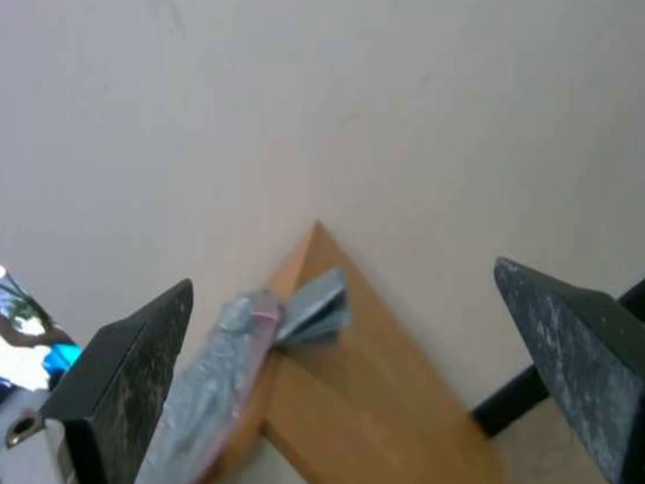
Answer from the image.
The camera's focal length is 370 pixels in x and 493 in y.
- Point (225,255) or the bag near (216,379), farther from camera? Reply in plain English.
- When point (225,255) and the bag near (216,379) are compared by camera distance, the farther is point (225,255).
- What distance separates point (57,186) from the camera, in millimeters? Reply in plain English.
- The z-distance from the camera to point (57,186) is 655 millimeters.
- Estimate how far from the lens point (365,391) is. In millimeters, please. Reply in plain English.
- The estimated depth of point (365,391) from the camera is 438 millimeters.
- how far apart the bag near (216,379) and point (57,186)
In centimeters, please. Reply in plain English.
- The real-world distance between the bag near (216,379) and point (57,186) is approximately 51.2 centimeters.
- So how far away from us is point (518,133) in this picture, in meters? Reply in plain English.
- Relative to the camera, point (518,133) sits at a depth of 0.523 meters.
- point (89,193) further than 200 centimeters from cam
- Nope.
